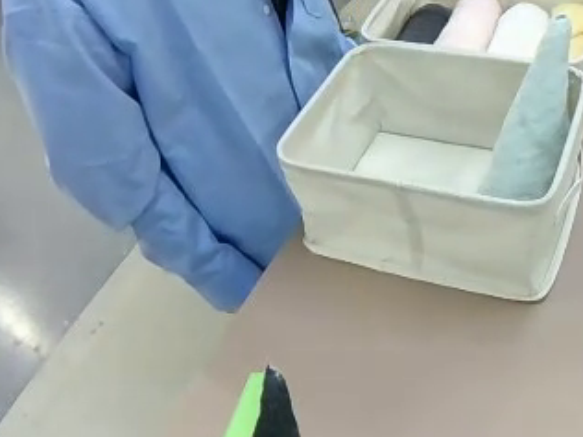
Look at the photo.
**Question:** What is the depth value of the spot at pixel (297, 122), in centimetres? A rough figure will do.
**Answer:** 70

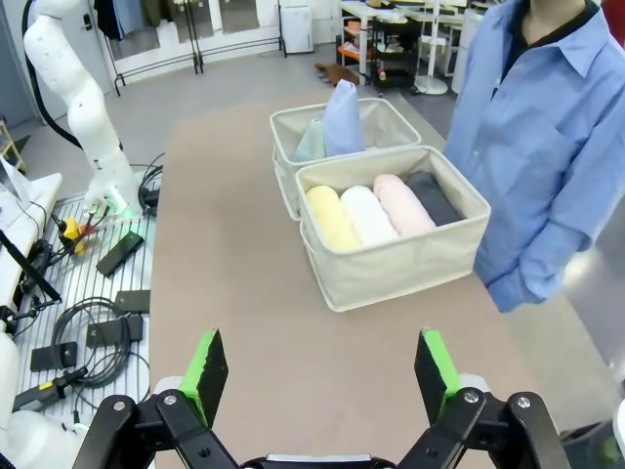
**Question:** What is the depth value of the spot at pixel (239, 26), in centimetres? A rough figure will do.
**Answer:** 356

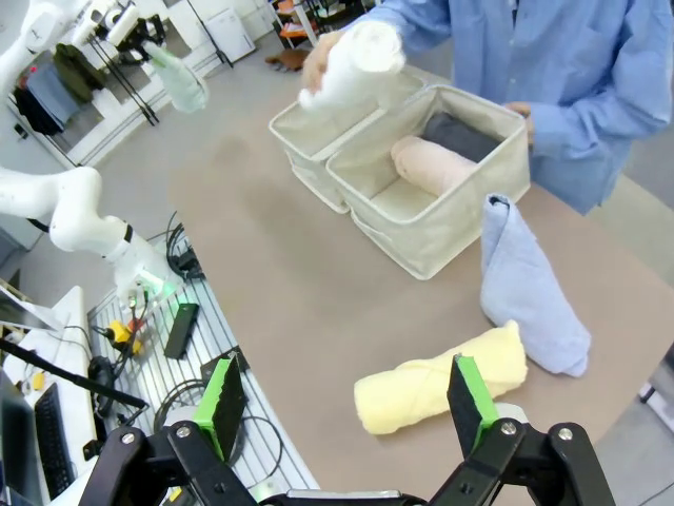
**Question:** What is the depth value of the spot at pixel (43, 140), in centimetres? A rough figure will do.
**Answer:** 307

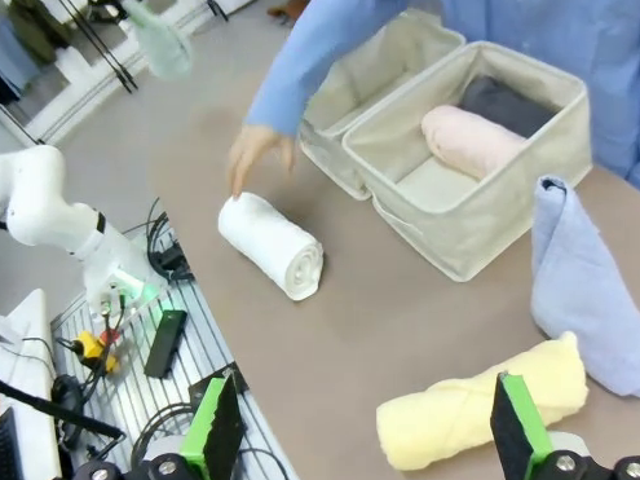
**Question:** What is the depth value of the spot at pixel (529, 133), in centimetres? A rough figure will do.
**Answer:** 59

